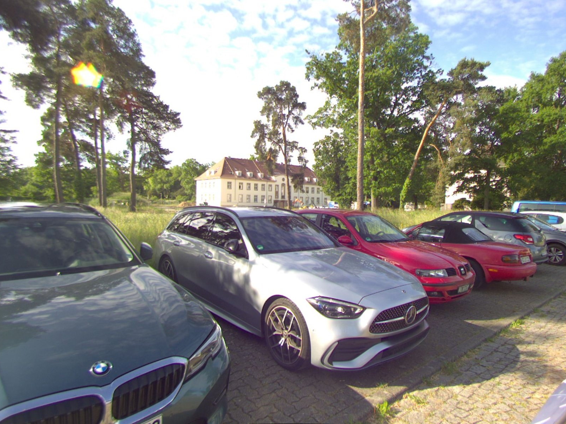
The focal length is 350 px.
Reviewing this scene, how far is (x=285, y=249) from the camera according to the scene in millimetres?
4148

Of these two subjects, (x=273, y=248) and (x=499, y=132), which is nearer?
(x=273, y=248)

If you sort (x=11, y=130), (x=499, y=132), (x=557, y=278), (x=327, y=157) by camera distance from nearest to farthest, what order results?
1. (x=557, y=278)
2. (x=11, y=130)
3. (x=499, y=132)
4. (x=327, y=157)

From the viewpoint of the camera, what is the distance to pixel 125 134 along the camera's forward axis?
4141cm

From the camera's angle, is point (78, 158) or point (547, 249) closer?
point (547, 249)

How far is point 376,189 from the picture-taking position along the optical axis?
4843 centimetres

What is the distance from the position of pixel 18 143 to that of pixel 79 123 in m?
7.51

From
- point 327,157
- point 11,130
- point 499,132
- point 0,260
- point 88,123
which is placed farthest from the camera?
point 327,157

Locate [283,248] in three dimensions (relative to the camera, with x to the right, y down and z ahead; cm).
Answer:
(1, 41, 412)

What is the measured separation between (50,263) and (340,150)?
75055mm

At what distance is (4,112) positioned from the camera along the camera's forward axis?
142 feet

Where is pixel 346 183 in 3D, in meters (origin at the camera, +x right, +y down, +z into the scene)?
(13.09, -5.59, 71.59)

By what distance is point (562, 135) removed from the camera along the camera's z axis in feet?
180

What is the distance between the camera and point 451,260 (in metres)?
5.13

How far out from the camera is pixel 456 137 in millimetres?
42084

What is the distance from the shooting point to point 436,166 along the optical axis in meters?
45.1

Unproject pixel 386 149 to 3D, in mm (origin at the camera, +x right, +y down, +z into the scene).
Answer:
(14128, -8216, 47253)

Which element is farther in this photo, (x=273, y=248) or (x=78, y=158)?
(x=78, y=158)

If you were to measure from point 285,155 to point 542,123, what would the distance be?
46.2m

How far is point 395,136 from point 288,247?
4671cm

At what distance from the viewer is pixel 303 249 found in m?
4.26

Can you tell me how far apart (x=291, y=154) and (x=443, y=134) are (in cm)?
2466

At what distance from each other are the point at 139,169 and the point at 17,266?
149ft
